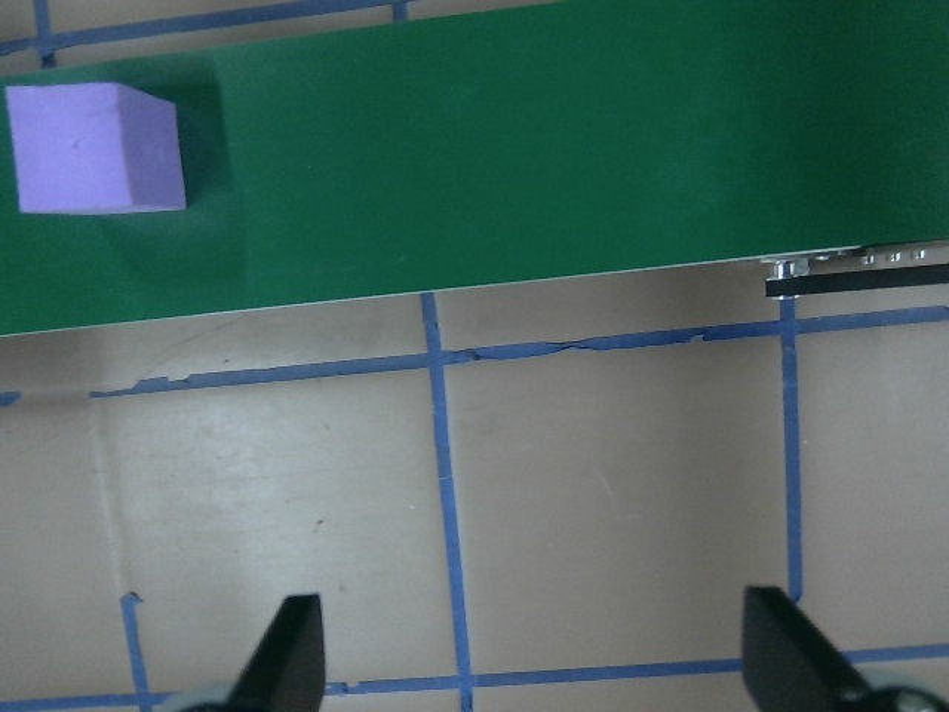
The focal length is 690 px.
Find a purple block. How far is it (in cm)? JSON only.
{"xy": [97, 152], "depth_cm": 36.0}
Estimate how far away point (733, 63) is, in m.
0.379
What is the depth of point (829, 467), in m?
0.472
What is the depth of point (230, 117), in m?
0.393
